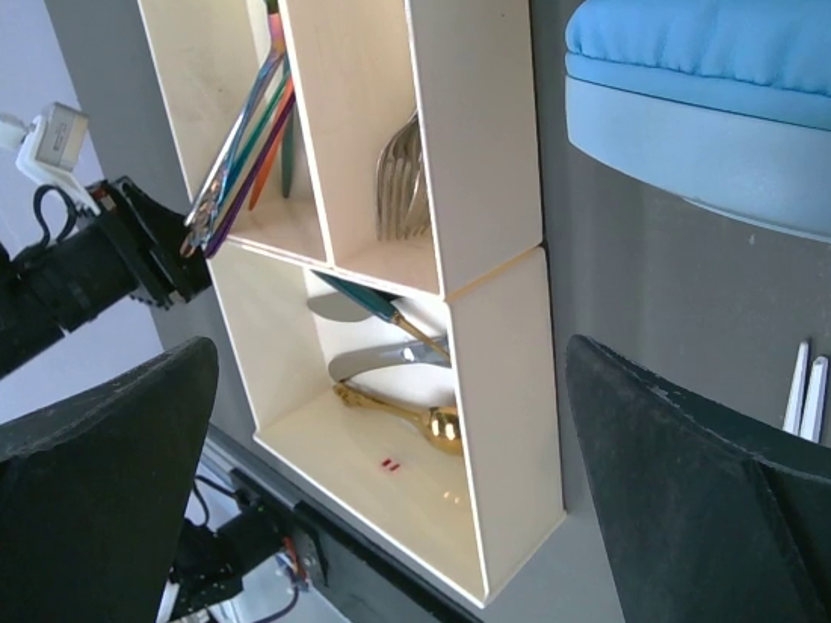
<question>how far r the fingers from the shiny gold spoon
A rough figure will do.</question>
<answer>Distance from the fingertips to the shiny gold spoon: 0.23 metres.</answer>
